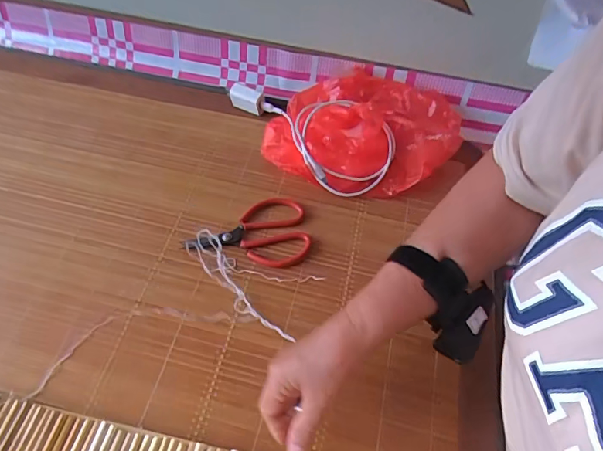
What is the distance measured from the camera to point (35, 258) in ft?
1.696

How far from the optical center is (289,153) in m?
0.593

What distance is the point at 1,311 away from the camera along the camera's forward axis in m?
0.483

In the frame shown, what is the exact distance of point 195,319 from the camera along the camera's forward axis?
478mm

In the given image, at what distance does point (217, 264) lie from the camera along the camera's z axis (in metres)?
0.514

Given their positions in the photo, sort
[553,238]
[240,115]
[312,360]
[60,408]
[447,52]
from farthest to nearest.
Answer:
[240,115] → [447,52] → [60,408] → [312,360] → [553,238]

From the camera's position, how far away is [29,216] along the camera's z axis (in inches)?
21.64

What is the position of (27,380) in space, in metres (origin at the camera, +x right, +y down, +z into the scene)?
(-0.280, 0.158, 0.440)

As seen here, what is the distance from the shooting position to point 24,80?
683mm

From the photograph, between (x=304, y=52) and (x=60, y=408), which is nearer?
(x=60, y=408)

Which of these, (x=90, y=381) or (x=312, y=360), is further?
(x=90, y=381)

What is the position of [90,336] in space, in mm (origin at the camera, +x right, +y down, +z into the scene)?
(-228, 120, 466)

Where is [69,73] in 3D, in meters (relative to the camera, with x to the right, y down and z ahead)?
(-0.371, -0.243, 0.691)

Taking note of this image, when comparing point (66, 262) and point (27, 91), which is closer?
point (66, 262)

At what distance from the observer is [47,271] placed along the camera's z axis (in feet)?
1.661

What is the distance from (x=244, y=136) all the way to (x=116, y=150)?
0.181m

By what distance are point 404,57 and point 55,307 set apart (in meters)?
0.540

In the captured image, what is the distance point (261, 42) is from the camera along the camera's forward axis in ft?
2.045

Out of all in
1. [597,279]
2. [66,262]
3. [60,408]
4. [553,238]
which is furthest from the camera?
[66,262]

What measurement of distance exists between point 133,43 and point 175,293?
43.6cm

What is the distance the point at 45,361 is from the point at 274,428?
0.257 meters

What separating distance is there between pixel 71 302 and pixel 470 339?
422 millimetres

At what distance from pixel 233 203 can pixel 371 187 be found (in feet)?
0.611
